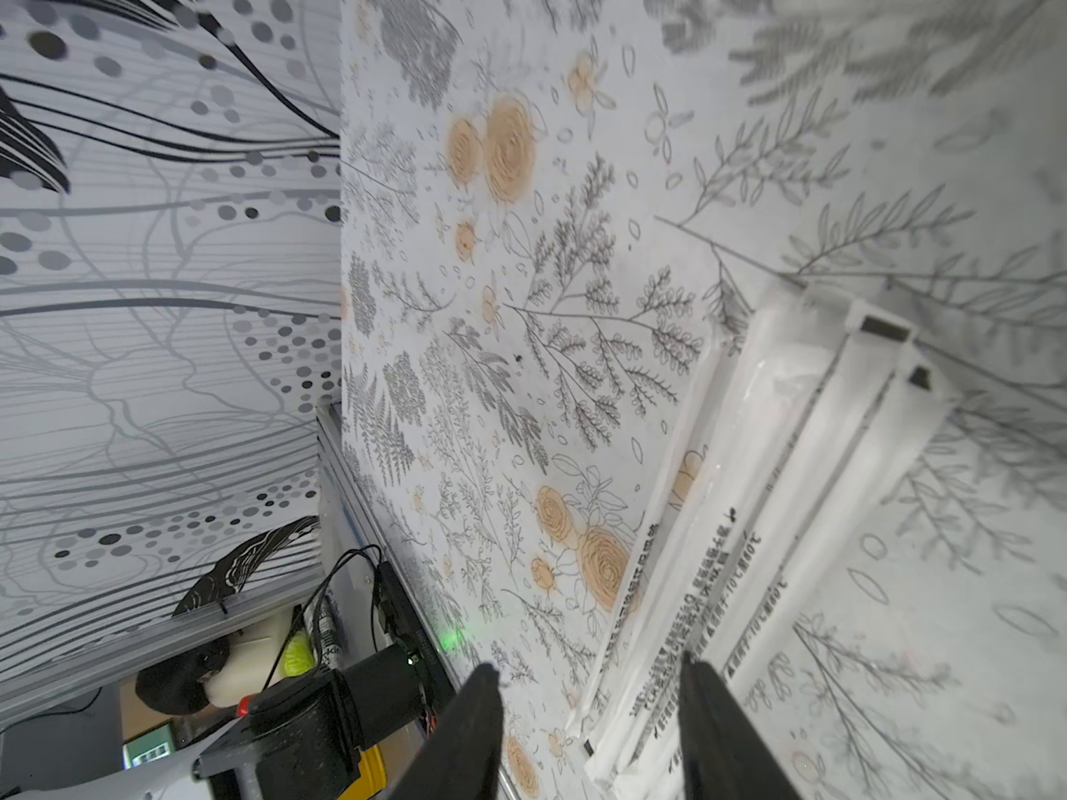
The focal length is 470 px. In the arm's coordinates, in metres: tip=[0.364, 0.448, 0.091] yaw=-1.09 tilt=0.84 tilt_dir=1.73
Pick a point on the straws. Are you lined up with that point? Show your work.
Straws: at (763, 473)
Going straight down, the gripper lands at: (772, 557)
Gap right in the image ≈ -0.004 m
Gap up in the image ≈ 0.025 m
Image right, in the arm's axes = (cos(yaw), sin(yaw)) = (cos(-1.09), sin(-1.09)) = (0.462, -0.887)
Image up, in the arm's axes = (-sin(yaw), cos(yaw)) = (0.887, 0.462)
Move = gap right × image right + gap up × image up = -0.004 × (0.462, -0.887) + 0.025 × (0.887, 0.462) = (0.020, 0.015) m
New position = tip + move = (0.364, 0.448) + (0.020, 0.015) = (0.384, 0.463) m
Distance to move = √(0.020² + 0.015²) = 0.025 m
Lined up (within 0.02 m)? 0.025 ≥ 0.02, so no
